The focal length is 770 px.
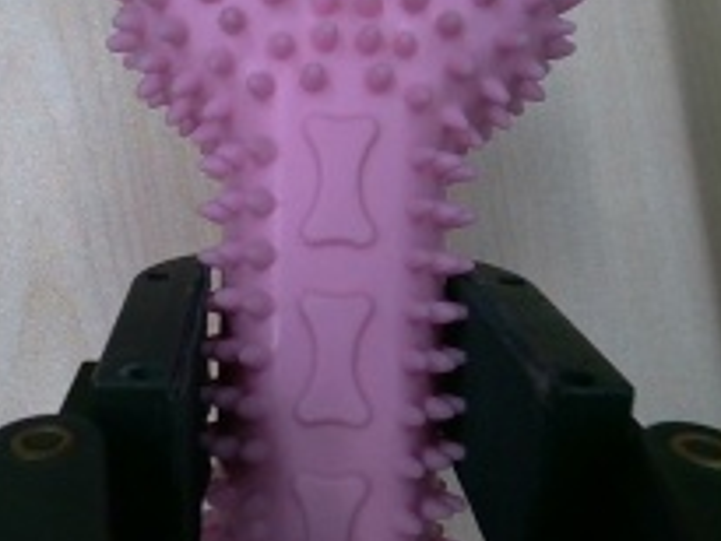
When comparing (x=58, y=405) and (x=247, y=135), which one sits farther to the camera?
(x=58, y=405)

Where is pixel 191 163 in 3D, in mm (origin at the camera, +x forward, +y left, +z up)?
(143, 32, 20)

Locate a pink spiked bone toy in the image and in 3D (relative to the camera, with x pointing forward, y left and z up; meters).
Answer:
[342,173], at (0.075, 0.002, 0.009)

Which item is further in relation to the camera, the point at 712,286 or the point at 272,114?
the point at 712,286

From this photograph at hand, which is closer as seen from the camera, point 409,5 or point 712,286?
point 409,5

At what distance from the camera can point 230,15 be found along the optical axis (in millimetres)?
74

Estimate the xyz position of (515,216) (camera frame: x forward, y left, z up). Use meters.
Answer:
(0.150, -0.028, 0.010)

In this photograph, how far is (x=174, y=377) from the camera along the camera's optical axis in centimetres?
6.8

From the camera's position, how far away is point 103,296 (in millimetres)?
140

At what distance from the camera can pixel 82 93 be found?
0.142 m

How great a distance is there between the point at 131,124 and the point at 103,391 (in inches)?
3.51

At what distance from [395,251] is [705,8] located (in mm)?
112

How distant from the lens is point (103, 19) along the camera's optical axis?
143 millimetres

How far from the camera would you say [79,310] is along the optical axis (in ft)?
0.458

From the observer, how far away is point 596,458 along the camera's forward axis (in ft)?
0.235

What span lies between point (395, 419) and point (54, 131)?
100mm

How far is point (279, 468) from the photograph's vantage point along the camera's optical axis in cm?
7.3

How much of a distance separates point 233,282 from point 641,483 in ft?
0.133
